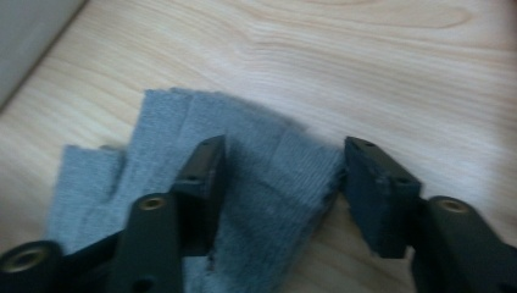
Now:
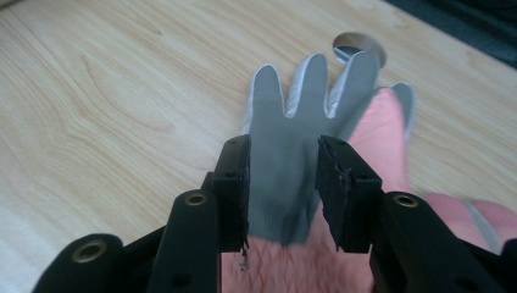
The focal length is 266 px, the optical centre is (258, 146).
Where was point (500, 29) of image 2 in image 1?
out of view
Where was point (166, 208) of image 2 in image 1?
[425, 83]
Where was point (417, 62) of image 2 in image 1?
out of view
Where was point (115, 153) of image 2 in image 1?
[321, 44]
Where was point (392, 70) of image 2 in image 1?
out of view
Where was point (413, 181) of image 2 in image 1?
out of view
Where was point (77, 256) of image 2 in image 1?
on the gripper
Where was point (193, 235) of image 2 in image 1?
on the gripper
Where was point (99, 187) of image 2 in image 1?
[324, 85]
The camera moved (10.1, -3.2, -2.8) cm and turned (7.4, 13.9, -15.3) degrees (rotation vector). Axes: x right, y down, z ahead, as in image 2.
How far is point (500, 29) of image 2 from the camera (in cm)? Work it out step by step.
Same point in image 1: out of view, so can't triangulate
Estimated depth ≈ 130.4 cm
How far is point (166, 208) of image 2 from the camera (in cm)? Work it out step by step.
Same point in image 1: (425, 83)
Lens distortion: small
Without the rotation = (425, 83) rotated by (-7.4, -13.9, 15.3) degrees = (350, 156)
Parallax in x = 350 − 166 = 184 px
Pixels from centre = 350 − 258 = 92 px
Depth = (focal length × move right − pixels from centre × move ahead) ÷ parallax = (266 × 10.1 − 92 × (-2.8)) ÷ 184 = (2686.6 − (-257.6)) ÷ 184 = 2944.2 ÷ 184 = 16.0 cm
